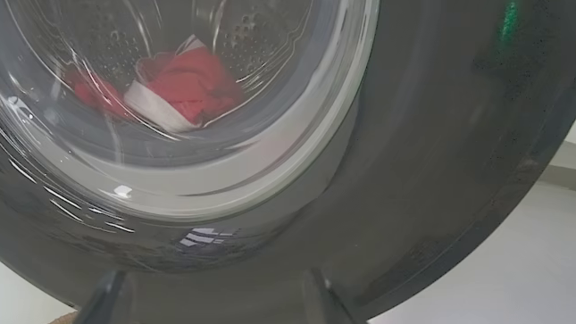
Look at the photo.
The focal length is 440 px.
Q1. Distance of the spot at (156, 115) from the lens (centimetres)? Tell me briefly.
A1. It's roughly 46.8 cm from the lens.

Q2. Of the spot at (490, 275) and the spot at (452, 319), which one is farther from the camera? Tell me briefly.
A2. That's the spot at (490, 275).

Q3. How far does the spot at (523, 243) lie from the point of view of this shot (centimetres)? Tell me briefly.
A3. 118.2 cm or so.

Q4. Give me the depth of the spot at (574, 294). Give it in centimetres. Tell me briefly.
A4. The spot at (574, 294) sits about 102.3 cm away.

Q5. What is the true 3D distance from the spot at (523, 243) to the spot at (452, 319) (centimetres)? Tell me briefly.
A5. About 45.6 cm, straight-line.

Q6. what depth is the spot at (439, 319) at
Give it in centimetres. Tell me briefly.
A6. 82.8 cm from the camera.

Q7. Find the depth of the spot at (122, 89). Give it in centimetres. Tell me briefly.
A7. About 46.1 cm.

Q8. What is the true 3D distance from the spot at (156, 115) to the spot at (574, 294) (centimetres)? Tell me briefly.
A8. It comes to 101.9 cm.

